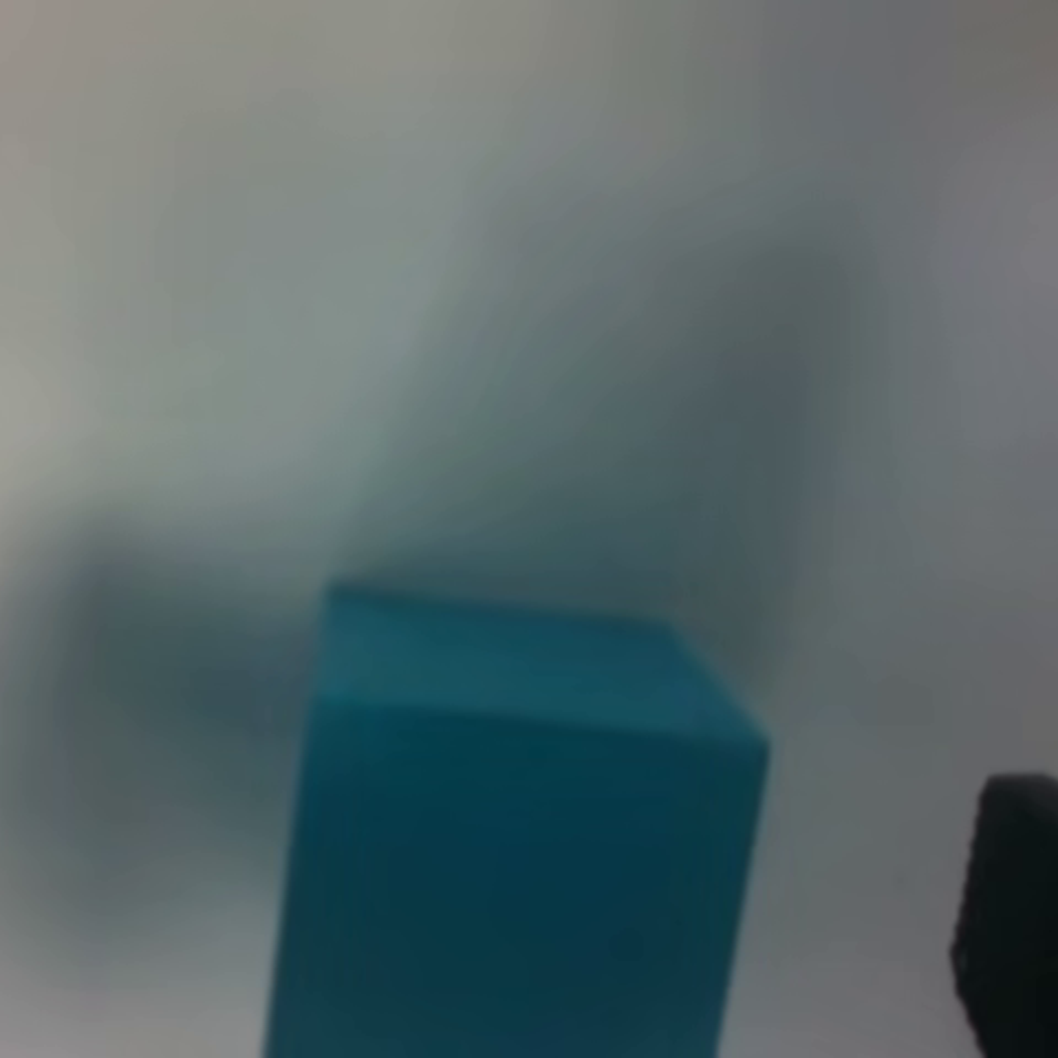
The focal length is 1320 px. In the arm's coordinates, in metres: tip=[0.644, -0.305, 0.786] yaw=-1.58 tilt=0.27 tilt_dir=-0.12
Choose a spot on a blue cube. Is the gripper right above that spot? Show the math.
Blue cube: pixel (510, 836)
Spot straight below the gripper: (434, 878)
Offset right in the picture ≈ 0.005 m
Offset up in the picture ≈ 0.009 m
Picture right, in the arm's axes = (cos(yaw), sin(yaw)) = (cos(-1.58), sin(-1.58)) = (-0.009, -1.000)
Picture up, in the arm's axes = (-sin(yaw), cos(yaw)) = (1.000, -0.009)
Move = offset right × picture right + offset up × picture up = 0.005 × (-0.009, -1.000) + 0.009 × (1.000, -0.009) = (0.009, -0.005) m
Goal = tip + move = (0.644, -0.305) + (0.009, -0.005) = (0.653, -0.310) m
Distance to move = √(0.009² + (-0.005)²) = 0.010 m
Lined up (within 0.02 m)? 0.010 < 0.02, so yes
